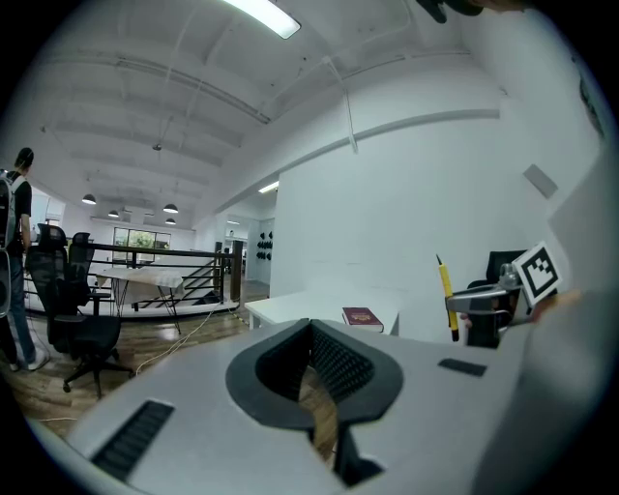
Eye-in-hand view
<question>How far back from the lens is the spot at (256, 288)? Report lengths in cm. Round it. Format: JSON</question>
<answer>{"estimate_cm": 427}</answer>
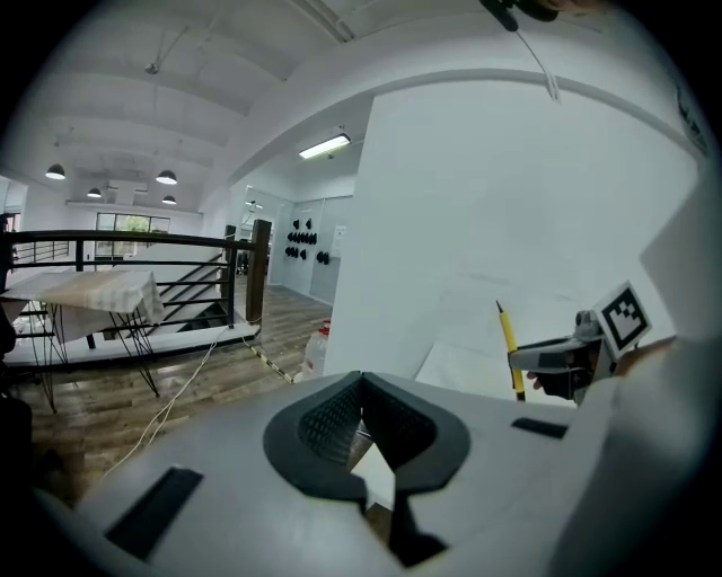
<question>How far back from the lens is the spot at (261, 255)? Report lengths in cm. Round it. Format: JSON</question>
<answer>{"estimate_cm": 166}</answer>
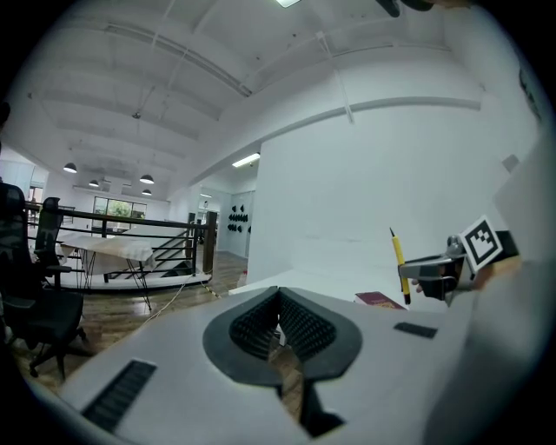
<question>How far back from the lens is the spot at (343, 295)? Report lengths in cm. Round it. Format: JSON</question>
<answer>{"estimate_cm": 60}</answer>
